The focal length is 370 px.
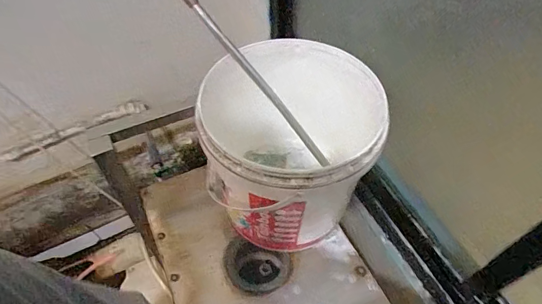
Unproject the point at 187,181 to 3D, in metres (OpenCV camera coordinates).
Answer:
(-0.191, 0.068, 0.845)

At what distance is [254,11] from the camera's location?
108.5 cm

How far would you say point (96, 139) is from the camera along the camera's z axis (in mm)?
1097

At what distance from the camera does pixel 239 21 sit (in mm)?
1136

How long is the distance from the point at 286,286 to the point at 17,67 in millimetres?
821

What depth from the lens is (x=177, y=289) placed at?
0.707 m

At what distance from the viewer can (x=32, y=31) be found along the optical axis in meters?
0.837

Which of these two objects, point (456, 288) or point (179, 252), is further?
point (179, 252)

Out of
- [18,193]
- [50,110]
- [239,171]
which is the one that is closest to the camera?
[239,171]

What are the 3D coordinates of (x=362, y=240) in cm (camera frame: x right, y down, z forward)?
(19.3, 18.7, 77.7)

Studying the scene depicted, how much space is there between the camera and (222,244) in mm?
765

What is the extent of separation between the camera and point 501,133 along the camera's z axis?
28.81 inches

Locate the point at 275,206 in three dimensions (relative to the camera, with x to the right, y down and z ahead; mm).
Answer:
(6, 81, 549)

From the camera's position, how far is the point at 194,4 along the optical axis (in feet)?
1.979

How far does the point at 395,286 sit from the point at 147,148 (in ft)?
2.816

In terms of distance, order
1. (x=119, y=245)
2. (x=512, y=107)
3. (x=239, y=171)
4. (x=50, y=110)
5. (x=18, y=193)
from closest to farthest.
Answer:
(x=239, y=171) → (x=512, y=107) → (x=50, y=110) → (x=18, y=193) → (x=119, y=245)

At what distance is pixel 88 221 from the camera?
137.3cm

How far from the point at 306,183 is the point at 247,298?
1.035 ft

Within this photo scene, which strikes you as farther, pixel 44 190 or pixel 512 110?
pixel 44 190

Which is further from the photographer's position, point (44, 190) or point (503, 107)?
point (44, 190)

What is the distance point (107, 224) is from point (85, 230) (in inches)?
3.17

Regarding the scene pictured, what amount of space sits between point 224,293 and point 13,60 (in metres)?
0.745
